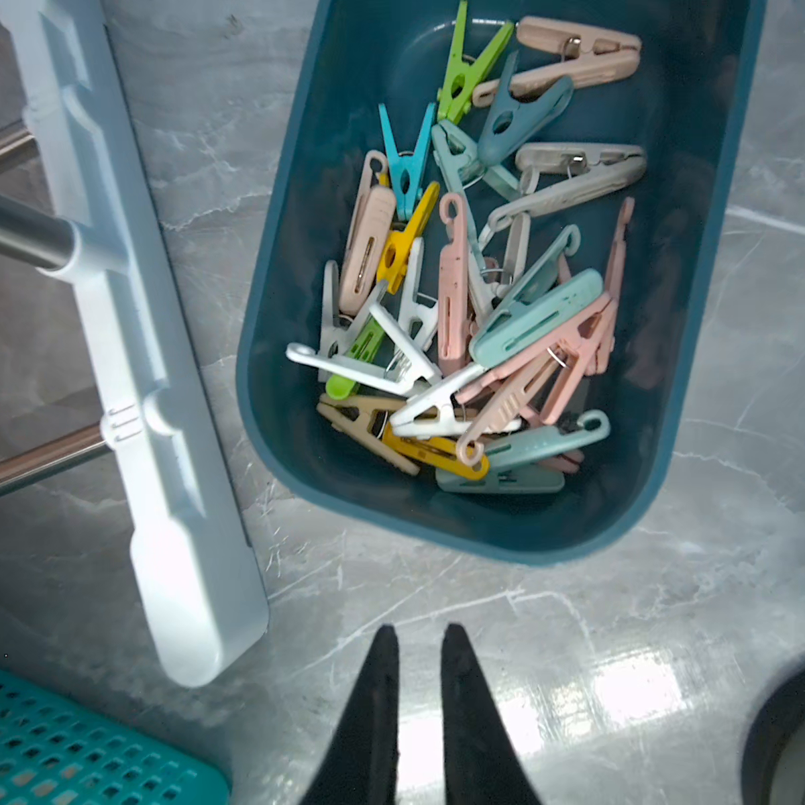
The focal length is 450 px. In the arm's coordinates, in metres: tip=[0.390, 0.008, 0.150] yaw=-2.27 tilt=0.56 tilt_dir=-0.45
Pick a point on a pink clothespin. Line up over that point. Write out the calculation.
Pink clothespin: pixel (453, 261)
Spot straight below the gripper: (452, 557)
Gap right in the picture ≈ -0.002 m
Gap up in the picture ≈ 0.114 m
Picture right, in the arm's axes = (cos(yaw), sin(yaw)) = (cos(-2.27), sin(-2.27)) = (-0.644, -0.765)
Picture up, in the arm's axes = (-sin(yaw), cos(yaw)) = (0.765, -0.644)
Move = gap right * picture right + gap up * picture up = -0.002 * (-0.644, -0.765) + 0.114 * (0.765, -0.644) = (0.088, -0.072) m
Target = tip + move = (0.390, 0.008) + (0.088, -0.072) = (0.478, -0.064) m
Length of the move = sqrt(0.088^2 + (-0.072)^2) = 0.114 m
Already lined up (within 0.02 m)? 0.114 >= 0.02, so no
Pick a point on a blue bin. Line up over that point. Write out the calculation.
Blue bin: pixel (377, 45)
Spot straight below the gripper: (452, 557)
Gap right in the picture ≈ -0.041 m
Gap up in the picture ≈ 0.221 m
Picture right, in the arm's axes = (cos(yaw), sin(yaw)) = (cos(-2.27), sin(-2.27)) = (-0.644, -0.765)
Picture up, in the arm's axes = (-sin(yaw), cos(yaw)) = (0.765, -0.644)
Move = gap right * picture right + gap up * picture up = -0.041 * (-0.644, -0.765) + 0.221 * (0.765, -0.644) = (0.195, -0.111) m
Target = tip + move = (0.390, 0.008) + (0.195, -0.111) = (0.585, -0.103) m
Length of the move = sqrt(0.195^2 + (-0.111)^2) = 0.224 m
Already lined up (within 0.02 m)? 0.224 >= 0.02, so no
